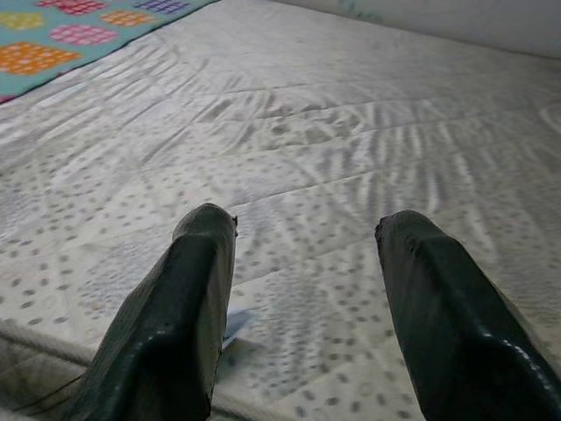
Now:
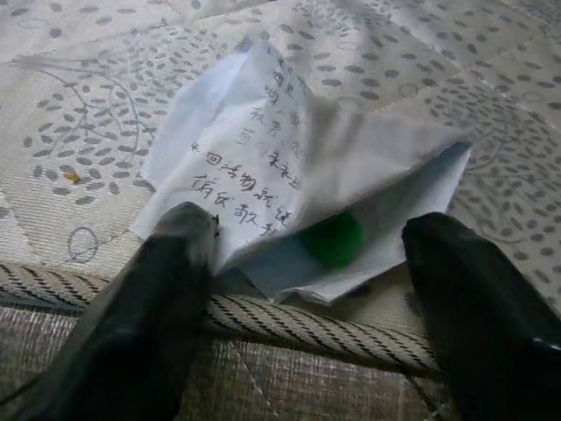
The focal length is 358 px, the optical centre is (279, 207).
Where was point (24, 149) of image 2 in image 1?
[77, 292]
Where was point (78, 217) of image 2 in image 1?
[91, 325]
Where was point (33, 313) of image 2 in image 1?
[67, 361]
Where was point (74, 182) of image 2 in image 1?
[93, 310]
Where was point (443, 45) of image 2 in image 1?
[295, 245]
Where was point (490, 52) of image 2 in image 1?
[321, 251]
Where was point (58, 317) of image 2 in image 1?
[75, 364]
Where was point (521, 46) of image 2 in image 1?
[343, 247]
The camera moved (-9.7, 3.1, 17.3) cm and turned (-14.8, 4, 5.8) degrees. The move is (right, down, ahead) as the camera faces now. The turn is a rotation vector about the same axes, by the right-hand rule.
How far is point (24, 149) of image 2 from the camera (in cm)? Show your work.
Same point in image 1: (77, 292)
Lens distortion: small
With the camera's turn undone = (77, 292) rotated by (14.8, -4, -5.8) degrees = (56, 221)
Disparity in y = 221 − 149 = 72 px
Pixels from centre = 221 − 207 = 14 px
Depth = (focal length × move down − pixels from centre × move ahead) / disparity = (358 × 3.1 − 14 × 17.3) / 72 = (1109.8 − 242.2) / 72 = 867.6 / 72 = 12.1 cm
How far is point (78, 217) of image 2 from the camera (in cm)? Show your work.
Same point in image 1: (91, 325)
Lens distortion: small
With the camera's turn undone = (91, 325) rotated by (14.8, -4, -5.8) degrees = (78, 250)
Disparity in y = 250 − 217 = 33 px
Pixels from centre = 250 − 207 = 43 px
Depth = (focal length × move down − pixels from centre × move ahead) / disparity = (358 × 3.1 − 43 × 17.3) / 33 = (1109.8 − 743.9) / 33 = 365.9 / 33 = 11.1 cm
